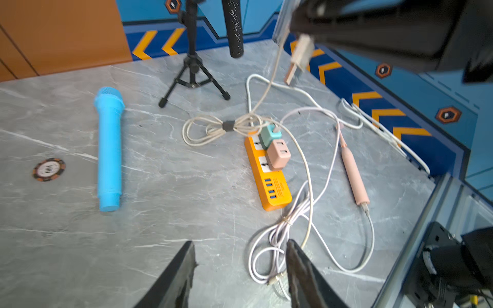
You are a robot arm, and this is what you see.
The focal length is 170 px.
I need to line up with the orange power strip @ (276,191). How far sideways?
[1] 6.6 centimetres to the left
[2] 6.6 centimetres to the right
2

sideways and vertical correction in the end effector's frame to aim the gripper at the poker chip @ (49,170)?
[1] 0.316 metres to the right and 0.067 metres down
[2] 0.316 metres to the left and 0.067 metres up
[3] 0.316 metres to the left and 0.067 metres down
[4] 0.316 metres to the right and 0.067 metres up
3

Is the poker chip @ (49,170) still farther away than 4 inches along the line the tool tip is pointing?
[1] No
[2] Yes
2

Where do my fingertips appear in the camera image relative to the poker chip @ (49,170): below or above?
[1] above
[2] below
2

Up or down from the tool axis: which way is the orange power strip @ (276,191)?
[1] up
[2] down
2

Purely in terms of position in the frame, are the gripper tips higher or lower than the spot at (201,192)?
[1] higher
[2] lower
2

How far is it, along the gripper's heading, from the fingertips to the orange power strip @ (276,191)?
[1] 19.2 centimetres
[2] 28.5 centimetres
1

